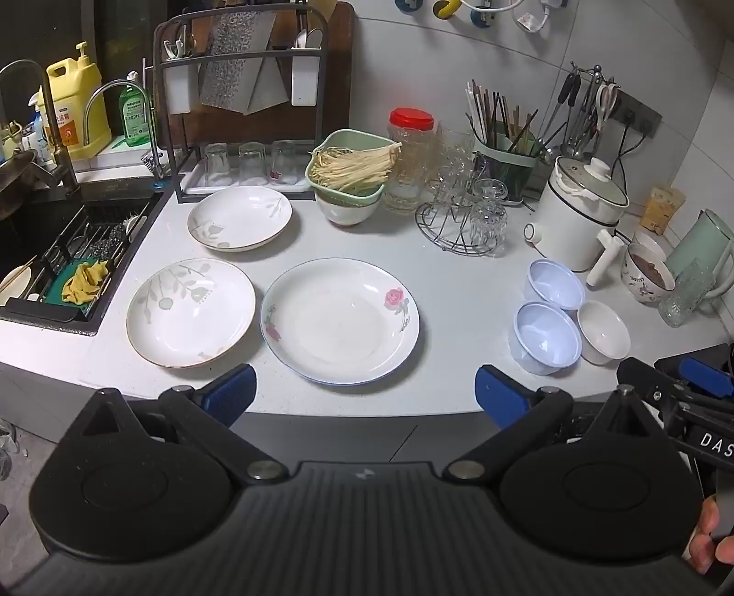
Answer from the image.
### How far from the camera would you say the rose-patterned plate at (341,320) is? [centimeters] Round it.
Around 45 cm.

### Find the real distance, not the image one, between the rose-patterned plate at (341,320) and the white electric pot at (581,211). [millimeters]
457 mm or so.

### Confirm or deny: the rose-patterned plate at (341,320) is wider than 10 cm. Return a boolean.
True

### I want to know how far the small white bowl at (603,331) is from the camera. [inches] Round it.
Estimated at 19 in.

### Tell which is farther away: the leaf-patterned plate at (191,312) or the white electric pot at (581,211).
The white electric pot is further away.

